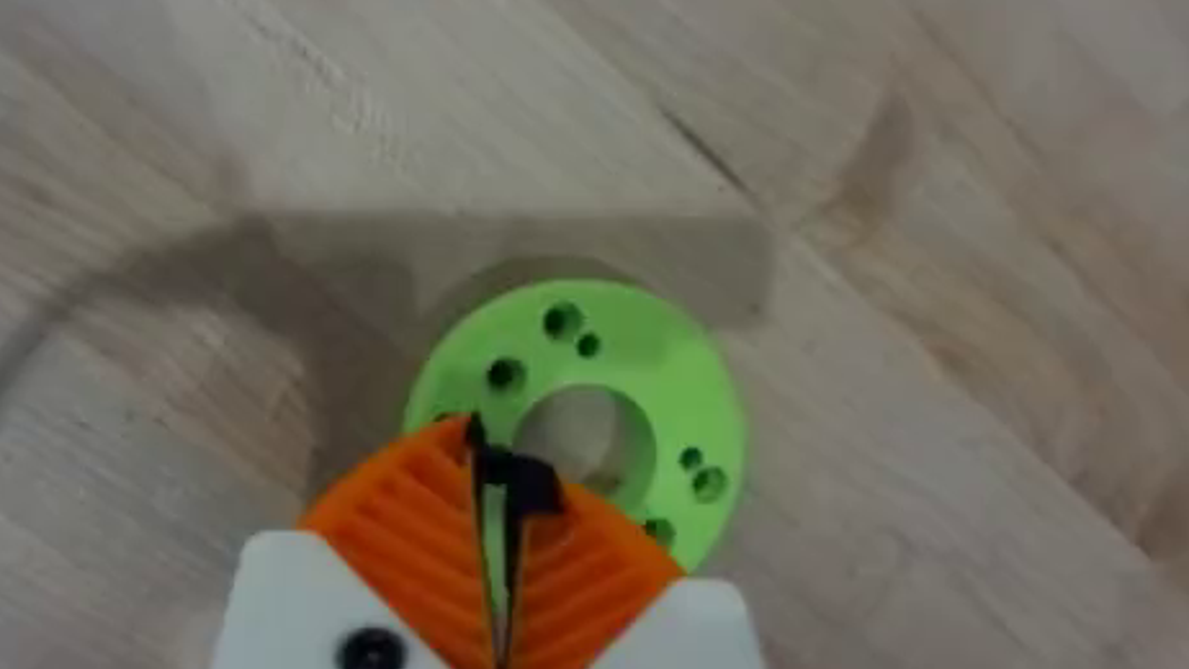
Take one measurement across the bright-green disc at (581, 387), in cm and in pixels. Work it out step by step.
Physical size ≈ 8.2 cm
Edges: (457, 326), (745, 469)
Apparent size = √((745 - 457)² + (469 - 326)²) = 322 px
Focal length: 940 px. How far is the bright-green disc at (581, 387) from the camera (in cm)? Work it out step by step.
Depth = focal length × physical size / apparent size = 940 × 8.2 / 322 = 23.9 cm
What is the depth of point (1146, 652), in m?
0.295
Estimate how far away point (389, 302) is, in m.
0.237
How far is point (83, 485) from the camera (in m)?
0.230
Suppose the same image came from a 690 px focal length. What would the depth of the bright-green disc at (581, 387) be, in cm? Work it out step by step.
Depth = focal length × physical size / apparent size = 690 × 8.2 / 322 = 17.6 cm
